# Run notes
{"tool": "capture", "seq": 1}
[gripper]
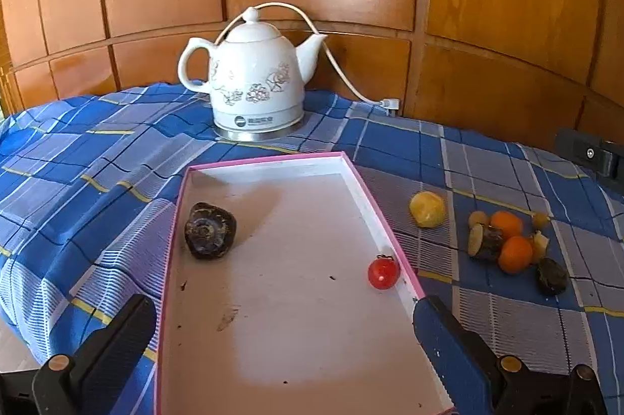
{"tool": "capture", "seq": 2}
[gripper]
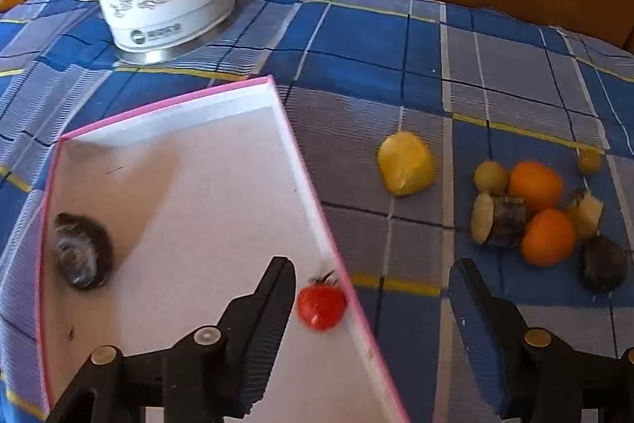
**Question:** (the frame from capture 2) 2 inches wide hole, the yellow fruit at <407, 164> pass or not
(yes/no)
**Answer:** yes

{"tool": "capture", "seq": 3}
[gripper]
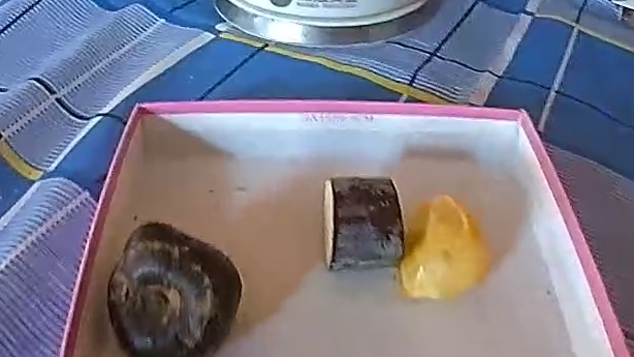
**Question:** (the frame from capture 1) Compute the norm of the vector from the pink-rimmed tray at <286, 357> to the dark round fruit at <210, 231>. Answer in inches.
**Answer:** 5.0 inches

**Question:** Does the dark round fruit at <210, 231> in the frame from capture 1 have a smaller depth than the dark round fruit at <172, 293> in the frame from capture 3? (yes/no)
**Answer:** no

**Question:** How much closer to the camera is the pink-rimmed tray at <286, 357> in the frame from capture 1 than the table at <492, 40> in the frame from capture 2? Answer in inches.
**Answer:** 7.7 inches

